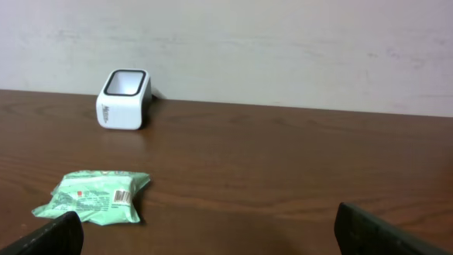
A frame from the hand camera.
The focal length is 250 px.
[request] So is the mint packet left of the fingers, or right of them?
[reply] Left.
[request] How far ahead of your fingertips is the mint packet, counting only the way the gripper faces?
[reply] 173 mm.
